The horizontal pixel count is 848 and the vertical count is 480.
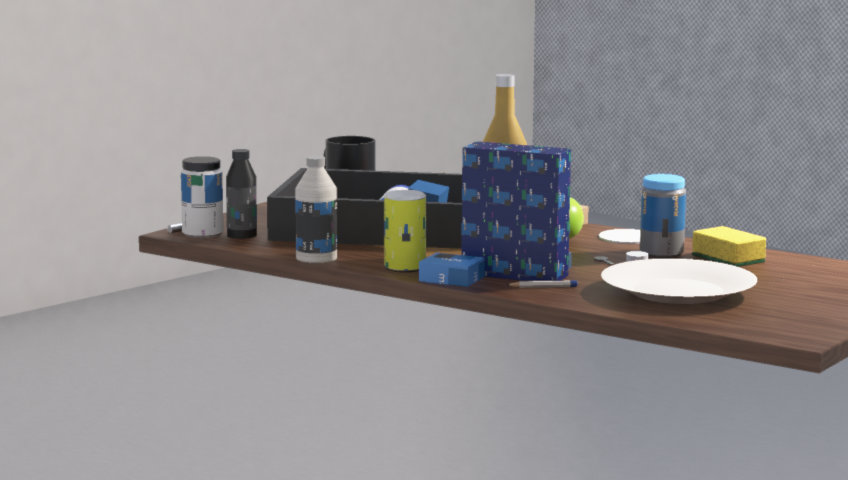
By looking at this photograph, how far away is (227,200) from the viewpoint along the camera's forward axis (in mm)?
3469

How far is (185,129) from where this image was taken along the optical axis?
6472 millimetres

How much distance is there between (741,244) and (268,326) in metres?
2.88

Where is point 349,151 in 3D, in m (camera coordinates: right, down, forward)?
(-0.135, -0.161, 3.721)

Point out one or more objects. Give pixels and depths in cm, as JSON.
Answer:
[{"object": "can", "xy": [404, 230], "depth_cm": 322.5}, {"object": "jar", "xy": [662, 216], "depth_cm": 332.5}]

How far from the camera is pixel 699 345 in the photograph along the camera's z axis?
9.553ft

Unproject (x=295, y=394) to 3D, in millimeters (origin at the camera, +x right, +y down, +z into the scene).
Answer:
(-335, 402, 5338)

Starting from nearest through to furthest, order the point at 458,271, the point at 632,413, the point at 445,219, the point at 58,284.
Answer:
the point at 458,271 → the point at 445,219 → the point at 632,413 → the point at 58,284

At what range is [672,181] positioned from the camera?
3.32 meters

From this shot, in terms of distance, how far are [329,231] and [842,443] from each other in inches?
82.56

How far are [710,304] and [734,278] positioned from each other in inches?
4.55

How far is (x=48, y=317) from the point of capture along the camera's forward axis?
607.1 cm

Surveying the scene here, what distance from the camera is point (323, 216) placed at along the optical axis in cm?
329.2

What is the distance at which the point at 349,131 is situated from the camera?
7.00m

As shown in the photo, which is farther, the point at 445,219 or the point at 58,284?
the point at 58,284

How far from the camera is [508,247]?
10.474 ft

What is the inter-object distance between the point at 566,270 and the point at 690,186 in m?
4.07

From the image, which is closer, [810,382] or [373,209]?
[373,209]
